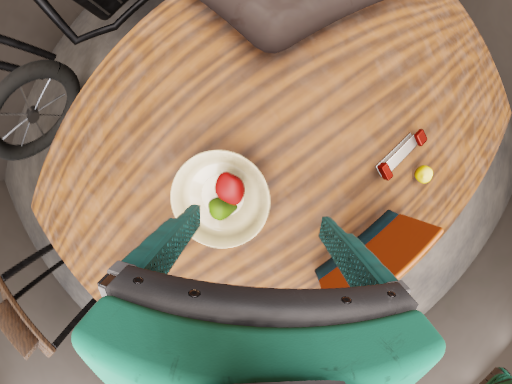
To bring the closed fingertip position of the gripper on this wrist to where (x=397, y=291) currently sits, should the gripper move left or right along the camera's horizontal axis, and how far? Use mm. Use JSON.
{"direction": "right", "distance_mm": 59}

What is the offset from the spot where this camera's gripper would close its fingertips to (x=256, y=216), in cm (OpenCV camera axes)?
(-0.4, 1.2, 14.8)

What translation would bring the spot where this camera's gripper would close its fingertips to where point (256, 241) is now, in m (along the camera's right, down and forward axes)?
(-0.004, 0.068, 0.186)

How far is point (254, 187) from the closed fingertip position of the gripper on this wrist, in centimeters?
15.1

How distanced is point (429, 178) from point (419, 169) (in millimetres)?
32

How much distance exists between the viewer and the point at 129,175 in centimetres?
36.3

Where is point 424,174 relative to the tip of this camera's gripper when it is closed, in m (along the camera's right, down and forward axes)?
(0.361, -0.069, 0.118)

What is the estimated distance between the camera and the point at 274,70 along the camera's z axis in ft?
1.047

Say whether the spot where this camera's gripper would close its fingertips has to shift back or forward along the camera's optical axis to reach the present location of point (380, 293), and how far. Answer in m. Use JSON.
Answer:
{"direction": "back", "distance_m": 0.139}

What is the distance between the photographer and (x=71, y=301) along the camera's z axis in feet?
4.743

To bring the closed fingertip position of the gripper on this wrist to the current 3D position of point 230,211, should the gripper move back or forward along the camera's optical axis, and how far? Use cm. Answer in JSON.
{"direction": "forward", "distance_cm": 14.0}

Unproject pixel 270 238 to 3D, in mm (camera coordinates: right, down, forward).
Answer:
(29, 93, 390)

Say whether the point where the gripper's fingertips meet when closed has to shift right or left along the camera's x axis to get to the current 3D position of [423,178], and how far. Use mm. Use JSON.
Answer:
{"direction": "right", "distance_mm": 360}

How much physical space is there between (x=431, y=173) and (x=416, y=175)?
38 mm

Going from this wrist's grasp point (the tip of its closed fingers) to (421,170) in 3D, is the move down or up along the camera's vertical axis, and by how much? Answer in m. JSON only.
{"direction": "up", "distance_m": 0.078}

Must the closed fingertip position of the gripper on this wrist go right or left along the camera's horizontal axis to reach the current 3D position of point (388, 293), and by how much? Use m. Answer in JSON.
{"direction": "right", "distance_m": 0.053}

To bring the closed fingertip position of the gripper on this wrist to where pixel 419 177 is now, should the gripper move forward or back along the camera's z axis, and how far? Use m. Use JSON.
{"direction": "forward", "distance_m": 0.130}

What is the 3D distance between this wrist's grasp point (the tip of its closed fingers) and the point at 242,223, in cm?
16.5

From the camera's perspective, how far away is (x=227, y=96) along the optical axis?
33.1 centimetres

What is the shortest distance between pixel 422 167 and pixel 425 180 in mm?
29
